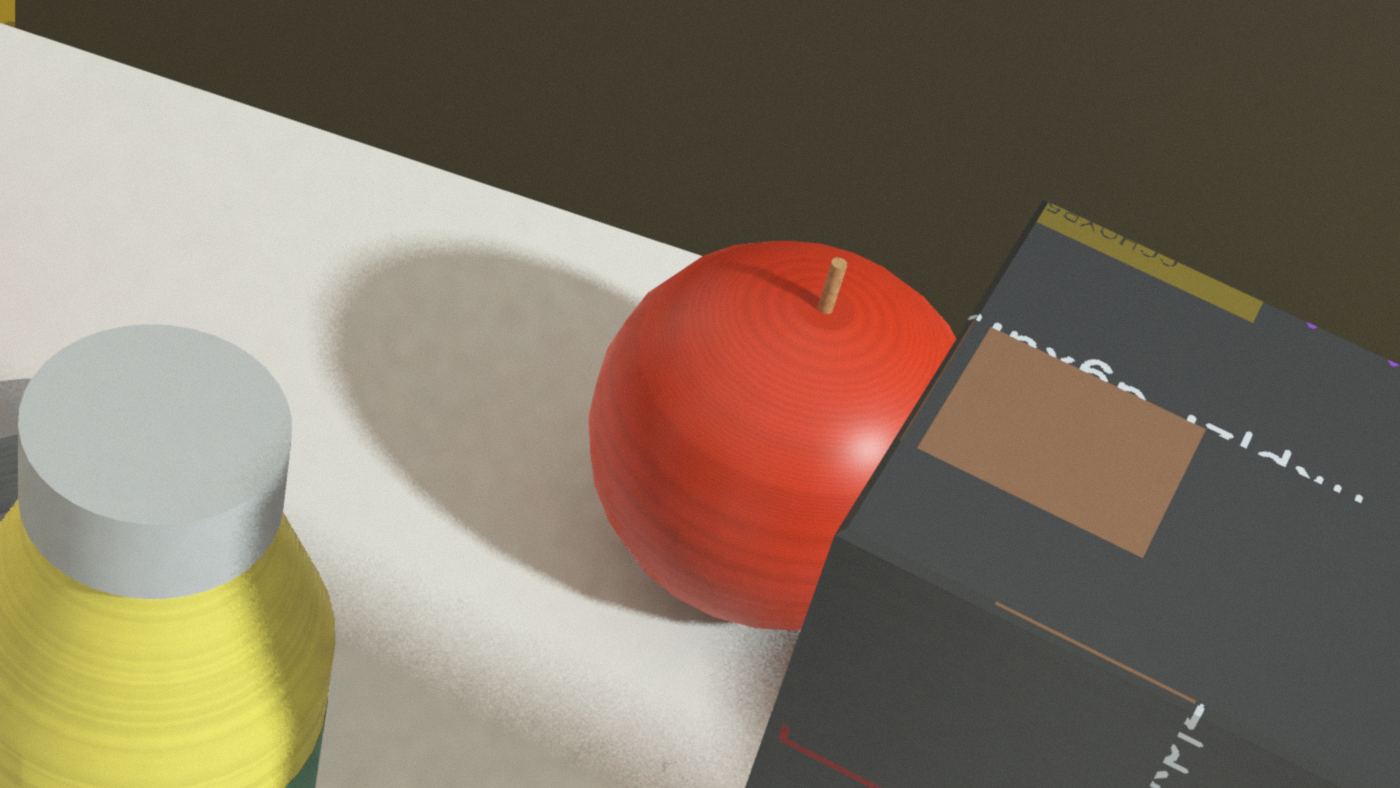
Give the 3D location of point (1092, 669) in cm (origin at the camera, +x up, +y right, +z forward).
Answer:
(-2.5, 3.5, 23.6)

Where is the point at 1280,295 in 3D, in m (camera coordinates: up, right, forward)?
(0.030, 0.179, 0.805)

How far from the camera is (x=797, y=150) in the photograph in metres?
0.817

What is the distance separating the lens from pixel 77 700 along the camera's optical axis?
0.298 m

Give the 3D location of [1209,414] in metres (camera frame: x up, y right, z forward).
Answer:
(-0.002, 0.051, 0.259)

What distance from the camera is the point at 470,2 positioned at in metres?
0.811

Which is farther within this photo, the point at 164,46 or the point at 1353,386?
the point at 164,46

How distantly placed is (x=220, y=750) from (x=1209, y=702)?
0.410ft

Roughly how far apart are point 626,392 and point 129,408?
5.41 inches

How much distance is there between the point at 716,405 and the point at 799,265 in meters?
0.031

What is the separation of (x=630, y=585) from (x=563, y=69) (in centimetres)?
39.6

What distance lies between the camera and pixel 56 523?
0.286 metres

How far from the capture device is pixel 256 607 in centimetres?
30.2

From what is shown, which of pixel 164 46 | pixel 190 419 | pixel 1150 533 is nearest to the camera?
pixel 1150 533

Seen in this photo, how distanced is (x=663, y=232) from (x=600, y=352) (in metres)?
0.373

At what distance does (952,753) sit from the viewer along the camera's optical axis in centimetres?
25.2

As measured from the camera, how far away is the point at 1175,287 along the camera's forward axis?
0.890 ft

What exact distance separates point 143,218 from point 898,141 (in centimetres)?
36.1

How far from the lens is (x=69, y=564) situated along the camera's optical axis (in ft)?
0.949

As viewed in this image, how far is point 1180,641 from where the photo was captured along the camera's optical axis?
238 mm

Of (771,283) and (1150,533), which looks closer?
(1150,533)

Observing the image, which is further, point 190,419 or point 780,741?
point 190,419

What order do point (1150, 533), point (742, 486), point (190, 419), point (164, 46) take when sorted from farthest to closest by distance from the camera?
point (164, 46) > point (742, 486) > point (190, 419) > point (1150, 533)
